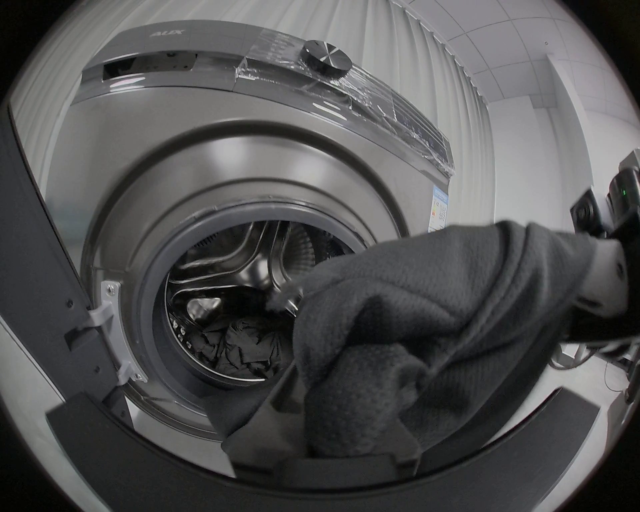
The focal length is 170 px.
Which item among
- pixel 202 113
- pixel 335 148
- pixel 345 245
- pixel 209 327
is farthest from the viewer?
pixel 209 327

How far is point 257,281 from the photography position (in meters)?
0.439

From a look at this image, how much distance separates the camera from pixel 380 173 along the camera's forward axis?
19.3cm

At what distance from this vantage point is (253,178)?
0.144m

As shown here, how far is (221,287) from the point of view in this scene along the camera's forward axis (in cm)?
40.7

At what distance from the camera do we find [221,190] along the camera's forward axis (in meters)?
0.135

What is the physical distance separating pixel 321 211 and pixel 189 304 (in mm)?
443

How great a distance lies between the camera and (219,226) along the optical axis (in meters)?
0.137

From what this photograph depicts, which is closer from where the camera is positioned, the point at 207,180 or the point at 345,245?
the point at 207,180

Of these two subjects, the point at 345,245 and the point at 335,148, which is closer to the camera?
the point at 335,148

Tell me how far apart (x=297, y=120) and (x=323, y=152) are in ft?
0.137

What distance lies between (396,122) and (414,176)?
0.266 ft

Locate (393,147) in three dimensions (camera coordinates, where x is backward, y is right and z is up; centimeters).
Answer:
(-19.2, 9.7, 14.1)

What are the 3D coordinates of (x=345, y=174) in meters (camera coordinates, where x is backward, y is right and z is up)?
(-0.179, 0.029, 0.089)

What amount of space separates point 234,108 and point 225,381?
0.374 m

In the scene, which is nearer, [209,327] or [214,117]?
[214,117]

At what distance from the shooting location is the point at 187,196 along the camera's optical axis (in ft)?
0.405

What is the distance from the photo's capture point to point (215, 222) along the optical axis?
135 mm

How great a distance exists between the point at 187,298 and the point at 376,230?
1.551ft

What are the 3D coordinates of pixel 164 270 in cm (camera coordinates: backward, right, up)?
(-12.2, -13.8, -1.4)

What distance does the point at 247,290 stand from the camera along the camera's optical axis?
433mm

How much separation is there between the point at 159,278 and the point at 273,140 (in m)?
0.164

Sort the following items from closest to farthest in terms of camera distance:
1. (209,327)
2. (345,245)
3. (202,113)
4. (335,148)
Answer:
(202,113)
(335,148)
(345,245)
(209,327)
